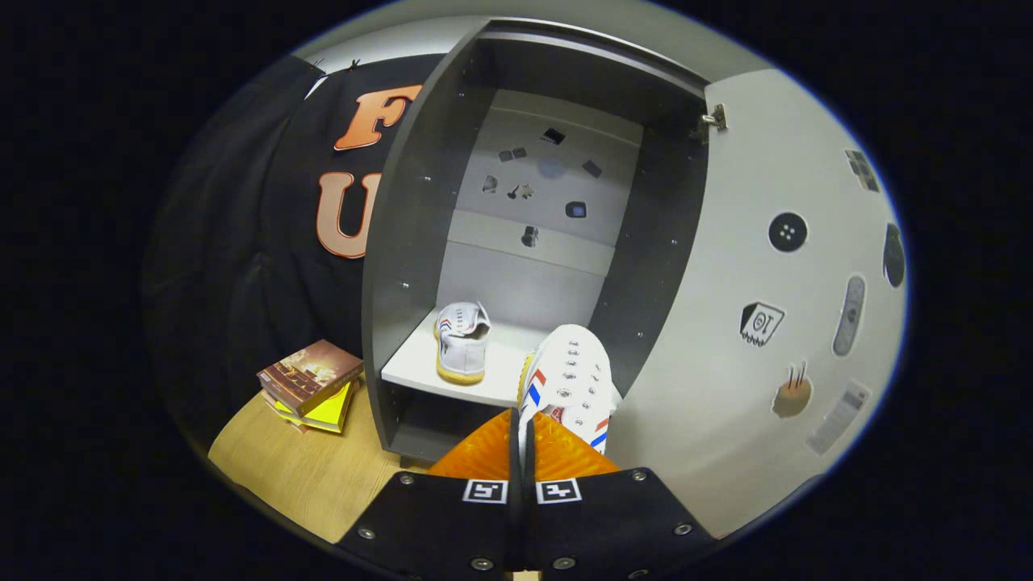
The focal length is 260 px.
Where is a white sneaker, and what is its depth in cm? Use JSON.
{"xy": [461, 325], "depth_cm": 40.3}
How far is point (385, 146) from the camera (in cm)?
49.4
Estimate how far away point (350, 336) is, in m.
0.667
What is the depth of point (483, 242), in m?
0.526
